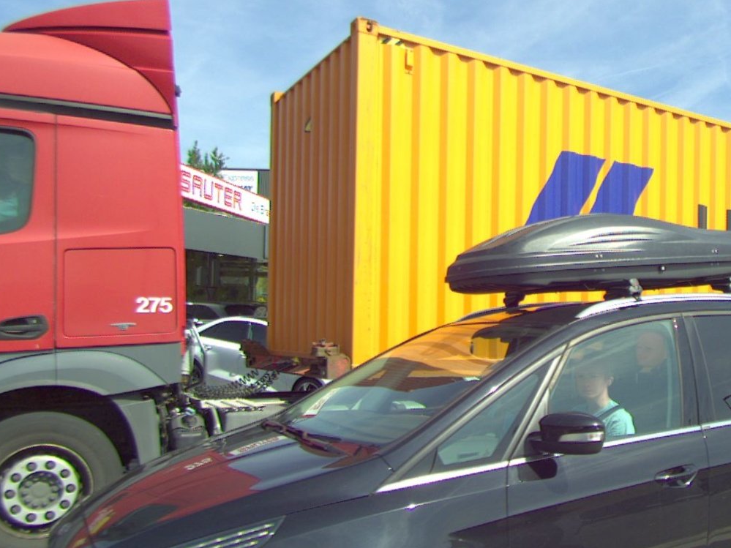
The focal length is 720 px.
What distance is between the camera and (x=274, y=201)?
5915mm

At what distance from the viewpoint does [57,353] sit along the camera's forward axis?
5335 mm

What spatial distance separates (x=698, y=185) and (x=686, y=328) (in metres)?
5.23

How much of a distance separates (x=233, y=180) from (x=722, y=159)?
5.69m

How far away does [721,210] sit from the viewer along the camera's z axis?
804 centimetres

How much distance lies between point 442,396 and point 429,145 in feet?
8.89

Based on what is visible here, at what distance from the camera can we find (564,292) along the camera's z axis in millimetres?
3821

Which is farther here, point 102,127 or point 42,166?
point 102,127

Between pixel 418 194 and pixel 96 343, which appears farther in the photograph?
pixel 418 194

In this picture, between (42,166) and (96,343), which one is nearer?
(42,166)

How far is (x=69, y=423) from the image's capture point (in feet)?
17.2

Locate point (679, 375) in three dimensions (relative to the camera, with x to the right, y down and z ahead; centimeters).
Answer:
(161, 50, 348)

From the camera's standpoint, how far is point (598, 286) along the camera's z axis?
363 centimetres

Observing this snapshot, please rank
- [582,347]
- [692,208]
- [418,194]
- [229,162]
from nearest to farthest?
1. [582,347]
2. [229,162]
3. [418,194]
4. [692,208]

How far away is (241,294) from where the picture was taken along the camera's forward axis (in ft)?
19.1

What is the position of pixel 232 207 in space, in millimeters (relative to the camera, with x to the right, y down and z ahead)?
(-971, -474, 5802)

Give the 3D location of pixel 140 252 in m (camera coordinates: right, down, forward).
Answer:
(-1.55, -0.14, 5.55)

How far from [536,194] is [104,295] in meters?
3.83

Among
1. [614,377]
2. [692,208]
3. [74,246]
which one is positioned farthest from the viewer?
[692,208]

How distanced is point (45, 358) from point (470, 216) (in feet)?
11.5

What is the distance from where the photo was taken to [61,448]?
17.1 feet

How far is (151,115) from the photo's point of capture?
5.63 meters

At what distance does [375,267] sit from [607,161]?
8.62 ft
